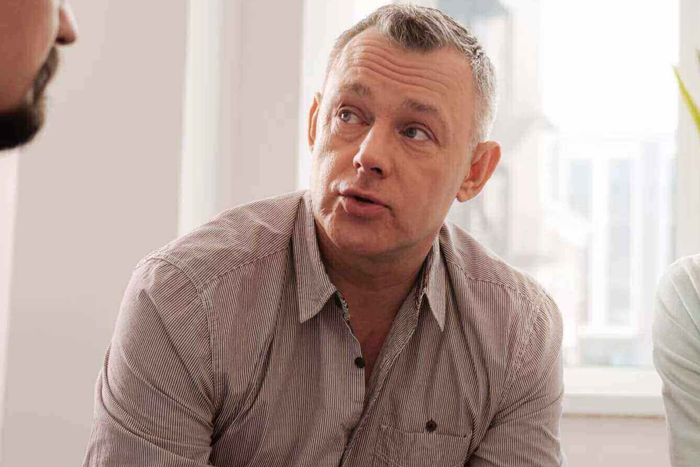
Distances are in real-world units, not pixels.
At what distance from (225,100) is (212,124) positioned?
0.08 metres

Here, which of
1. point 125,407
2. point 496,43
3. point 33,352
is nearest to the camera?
point 125,407

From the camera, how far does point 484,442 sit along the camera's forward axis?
160cm

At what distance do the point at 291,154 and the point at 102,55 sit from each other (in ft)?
1.58

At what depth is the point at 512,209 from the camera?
2.96m

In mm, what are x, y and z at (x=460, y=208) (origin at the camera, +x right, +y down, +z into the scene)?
(310, -69, 2993)

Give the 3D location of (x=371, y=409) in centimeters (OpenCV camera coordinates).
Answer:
(3, 26, 158)

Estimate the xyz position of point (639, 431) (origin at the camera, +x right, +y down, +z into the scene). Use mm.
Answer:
(678, 464, 2450)

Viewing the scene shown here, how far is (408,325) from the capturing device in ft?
5.25

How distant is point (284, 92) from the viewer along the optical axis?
263 centimetres

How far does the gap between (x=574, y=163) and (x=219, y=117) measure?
0.99 m

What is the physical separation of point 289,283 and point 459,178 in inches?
12.5

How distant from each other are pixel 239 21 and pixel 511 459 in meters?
1.49

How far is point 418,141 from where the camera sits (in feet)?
5.29

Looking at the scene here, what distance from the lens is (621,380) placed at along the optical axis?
282 centimetres

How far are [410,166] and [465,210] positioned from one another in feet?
4.66

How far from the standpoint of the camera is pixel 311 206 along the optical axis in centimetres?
165

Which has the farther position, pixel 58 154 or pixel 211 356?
pixel 58 154

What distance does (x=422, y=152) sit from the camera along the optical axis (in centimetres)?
161

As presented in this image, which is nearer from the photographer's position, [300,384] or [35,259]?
[300,384]

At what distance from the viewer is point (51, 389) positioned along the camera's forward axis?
97.7 inches

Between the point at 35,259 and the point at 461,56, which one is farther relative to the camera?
the point at 35,259

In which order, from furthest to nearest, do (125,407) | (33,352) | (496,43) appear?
(496,43) > (33,352) > (125,407)
